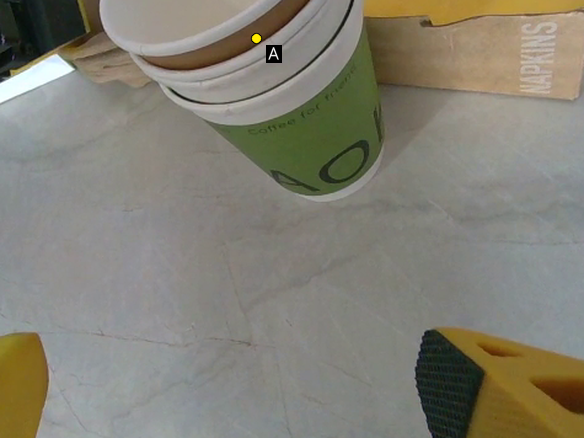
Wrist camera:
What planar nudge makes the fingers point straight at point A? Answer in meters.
Right by 0.007 m, up by 0.045 m
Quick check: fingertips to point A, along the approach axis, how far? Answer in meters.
Approx. 0.081 m
